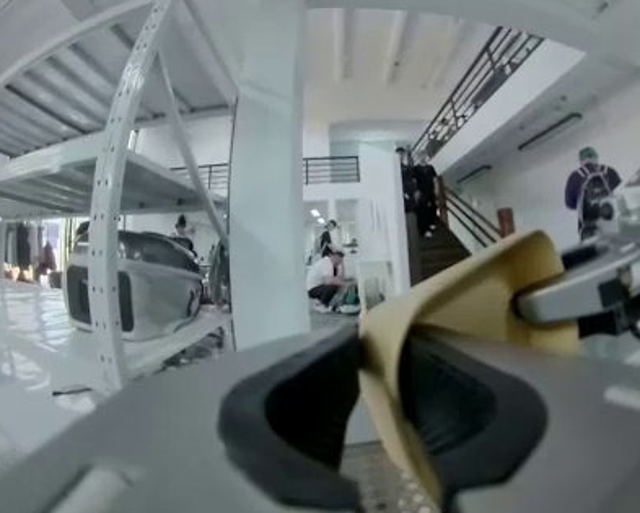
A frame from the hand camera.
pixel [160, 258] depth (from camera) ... 599 millimeters
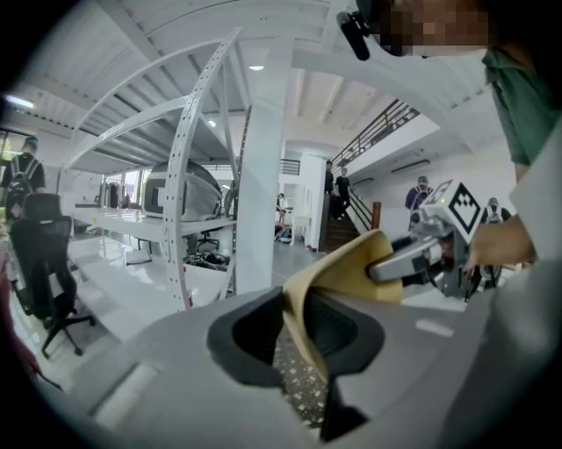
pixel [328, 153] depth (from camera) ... 5718 millimeters
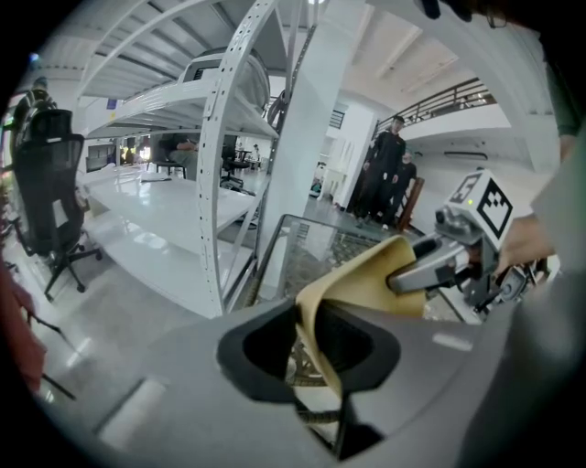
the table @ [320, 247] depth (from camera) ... 459 millimeters
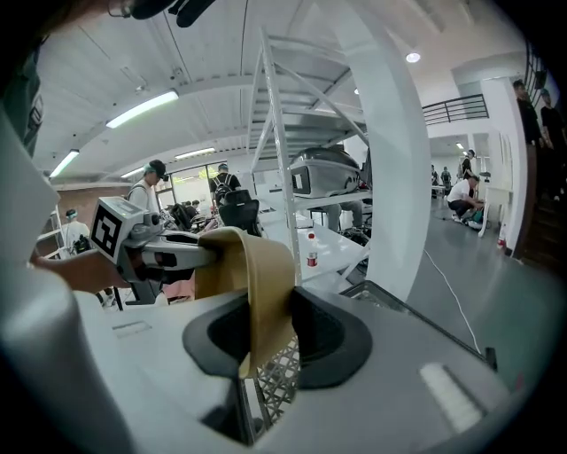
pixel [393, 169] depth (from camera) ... 448 millimeters
